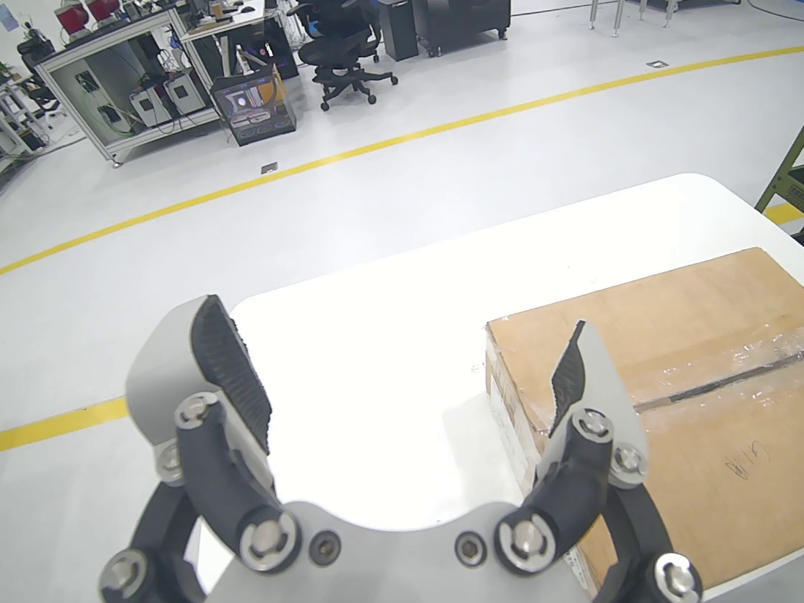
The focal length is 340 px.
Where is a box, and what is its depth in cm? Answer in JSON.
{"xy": [746, 457], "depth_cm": 22.7}
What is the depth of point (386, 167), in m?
2.044
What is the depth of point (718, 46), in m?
2.502
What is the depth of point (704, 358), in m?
0.275
